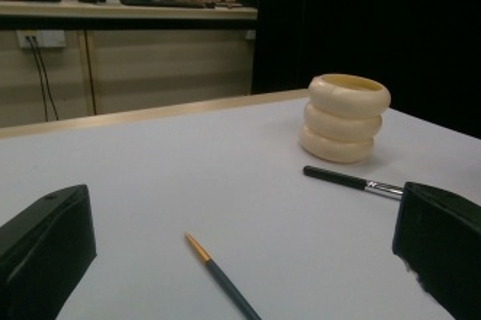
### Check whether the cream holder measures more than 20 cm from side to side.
nope

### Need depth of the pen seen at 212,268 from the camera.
25 cm

